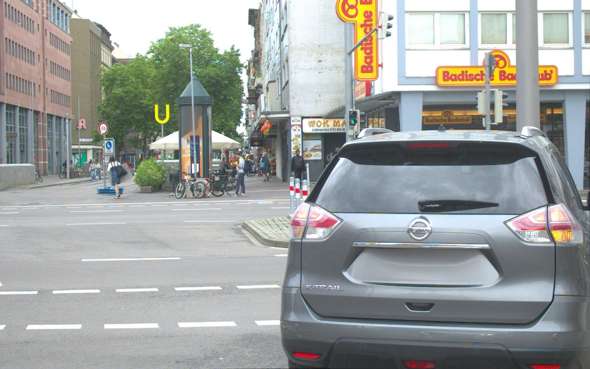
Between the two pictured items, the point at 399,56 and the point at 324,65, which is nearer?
the point at 399,56

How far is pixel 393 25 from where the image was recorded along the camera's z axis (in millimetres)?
40363

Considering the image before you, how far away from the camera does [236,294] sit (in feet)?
39.1

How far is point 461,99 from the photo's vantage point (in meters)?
39.1

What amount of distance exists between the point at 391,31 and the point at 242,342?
26.1 metres

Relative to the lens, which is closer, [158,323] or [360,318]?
[360,318]

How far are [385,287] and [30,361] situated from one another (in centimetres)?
365

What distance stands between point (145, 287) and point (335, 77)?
40.9 metres

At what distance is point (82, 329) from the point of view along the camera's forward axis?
9.47m

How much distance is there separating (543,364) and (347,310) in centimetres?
102

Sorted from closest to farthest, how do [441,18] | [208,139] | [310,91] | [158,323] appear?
1. [158,323]
2. [441,18]
3. [208,139]
4. [310,91]

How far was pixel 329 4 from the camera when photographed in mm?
52698

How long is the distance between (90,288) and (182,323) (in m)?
2.96

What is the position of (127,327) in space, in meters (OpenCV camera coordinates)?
(-1.50, 1.32, 9.55)

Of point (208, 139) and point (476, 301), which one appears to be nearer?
point (476, 301)

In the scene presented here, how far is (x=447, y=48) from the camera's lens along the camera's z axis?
38673mm

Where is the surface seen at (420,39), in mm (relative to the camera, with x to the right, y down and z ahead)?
(4673, -5162, 38718)

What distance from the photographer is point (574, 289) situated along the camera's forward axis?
530cm

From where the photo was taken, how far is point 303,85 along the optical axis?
173 ft

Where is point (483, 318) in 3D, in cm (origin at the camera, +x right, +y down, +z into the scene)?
(96, 69, 529)

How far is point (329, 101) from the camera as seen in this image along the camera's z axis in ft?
173

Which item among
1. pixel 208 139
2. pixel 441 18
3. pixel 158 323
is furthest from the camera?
pixel 208 139

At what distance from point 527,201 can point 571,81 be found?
3470cm
